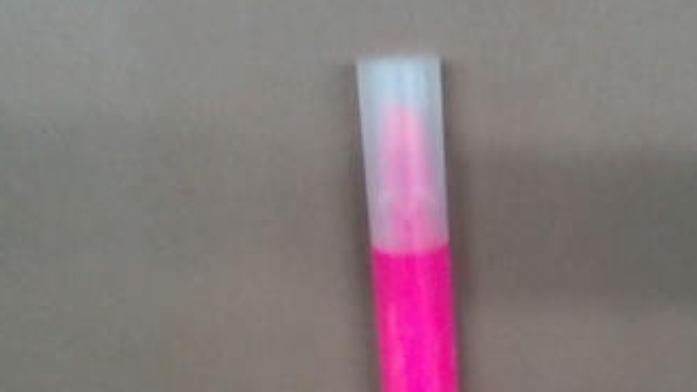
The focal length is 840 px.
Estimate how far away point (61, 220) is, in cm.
16.8
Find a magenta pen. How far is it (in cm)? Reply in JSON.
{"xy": [399, 89], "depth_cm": 15.6}
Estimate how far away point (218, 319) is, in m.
0.174
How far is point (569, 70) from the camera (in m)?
0.158
